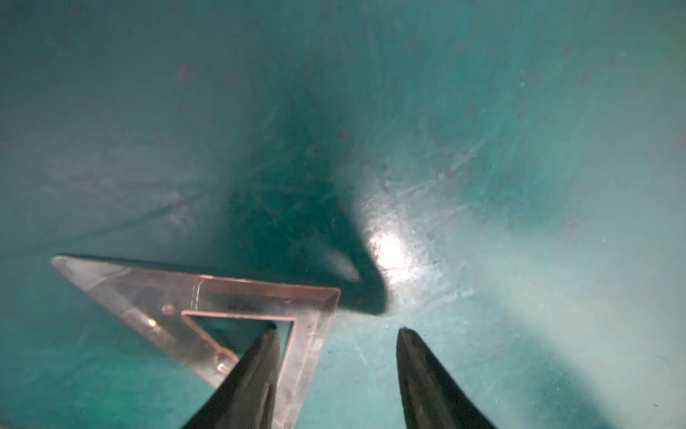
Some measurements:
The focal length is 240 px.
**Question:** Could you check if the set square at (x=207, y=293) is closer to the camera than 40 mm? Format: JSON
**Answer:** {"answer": false}

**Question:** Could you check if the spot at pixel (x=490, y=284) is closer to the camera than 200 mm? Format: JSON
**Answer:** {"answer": true}

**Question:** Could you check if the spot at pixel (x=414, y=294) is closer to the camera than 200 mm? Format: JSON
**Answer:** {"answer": true}

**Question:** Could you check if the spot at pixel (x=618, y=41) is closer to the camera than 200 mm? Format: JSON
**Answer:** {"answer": true}

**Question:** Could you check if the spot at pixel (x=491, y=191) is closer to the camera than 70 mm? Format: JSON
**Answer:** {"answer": false}

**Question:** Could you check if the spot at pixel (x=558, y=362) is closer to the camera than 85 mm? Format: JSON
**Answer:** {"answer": false}

